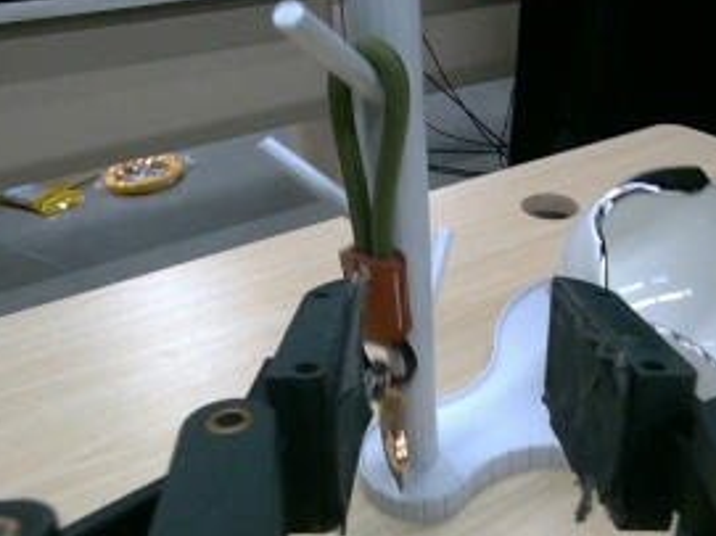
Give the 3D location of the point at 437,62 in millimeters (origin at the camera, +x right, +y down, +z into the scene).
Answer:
(247, -634, 1764)

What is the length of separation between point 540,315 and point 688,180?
0.123 meters

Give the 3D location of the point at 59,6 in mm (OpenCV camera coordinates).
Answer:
(-610, -538, 1251)

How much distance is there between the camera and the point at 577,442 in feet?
0.285

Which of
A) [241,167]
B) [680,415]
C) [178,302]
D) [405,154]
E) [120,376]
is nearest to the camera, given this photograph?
[680,415]

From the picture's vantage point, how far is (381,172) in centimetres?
16.7

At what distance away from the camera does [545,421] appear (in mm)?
277

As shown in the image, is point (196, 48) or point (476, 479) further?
point (196, 48)

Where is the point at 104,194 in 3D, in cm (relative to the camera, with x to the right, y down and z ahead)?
(-87.4, -25.6, 208.5)

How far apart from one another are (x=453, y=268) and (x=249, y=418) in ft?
1.199

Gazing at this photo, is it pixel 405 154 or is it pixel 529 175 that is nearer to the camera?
pixel 405 154

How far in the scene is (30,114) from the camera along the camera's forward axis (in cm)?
135.2

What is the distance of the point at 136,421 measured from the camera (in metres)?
0.324

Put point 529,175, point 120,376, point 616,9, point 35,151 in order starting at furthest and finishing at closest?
point 35,151 > point 616,9 > point 529,175 > point 120,376

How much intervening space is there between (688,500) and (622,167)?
553 millimetres

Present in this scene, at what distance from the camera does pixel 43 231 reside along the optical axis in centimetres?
188.3

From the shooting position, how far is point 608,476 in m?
0.074

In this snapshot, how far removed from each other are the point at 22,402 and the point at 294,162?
0.247m

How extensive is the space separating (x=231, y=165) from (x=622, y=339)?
2.251m

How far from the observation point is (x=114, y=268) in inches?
65.31

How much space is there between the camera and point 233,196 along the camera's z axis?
2.006m

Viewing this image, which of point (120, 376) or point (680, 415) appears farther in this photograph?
point (120, 376)

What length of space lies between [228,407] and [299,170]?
5.76 inches
